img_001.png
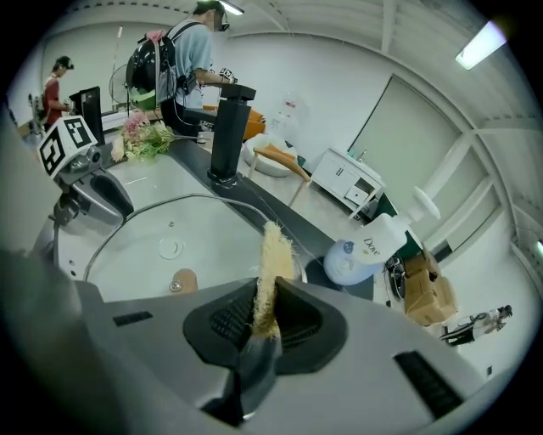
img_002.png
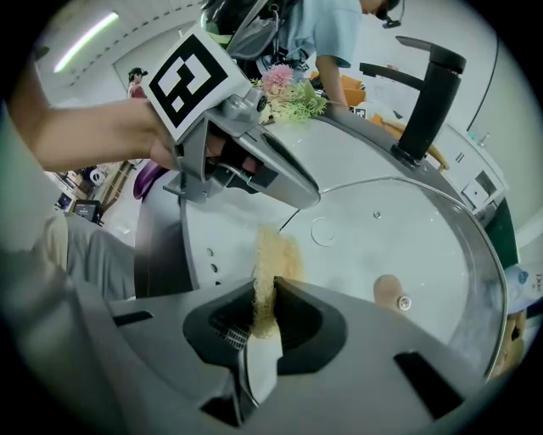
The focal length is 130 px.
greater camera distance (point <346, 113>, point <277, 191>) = point <346, 113>
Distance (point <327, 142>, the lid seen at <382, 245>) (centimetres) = 19
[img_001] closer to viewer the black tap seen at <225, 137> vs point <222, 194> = black tap seen at <225, 137>
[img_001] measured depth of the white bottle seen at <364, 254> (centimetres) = 13
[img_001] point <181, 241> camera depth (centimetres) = 17
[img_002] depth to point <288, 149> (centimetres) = 15
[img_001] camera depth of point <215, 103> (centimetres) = 281
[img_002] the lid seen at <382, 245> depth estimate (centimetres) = 13
